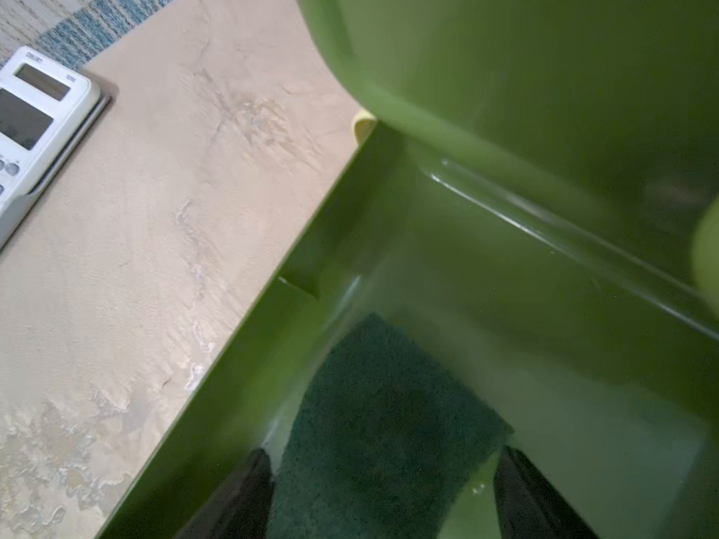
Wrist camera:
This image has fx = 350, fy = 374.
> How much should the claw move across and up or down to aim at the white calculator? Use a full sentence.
To line the gripper up with the white calculator, it should move 22.8 cm to the left and 5.5 cm up.
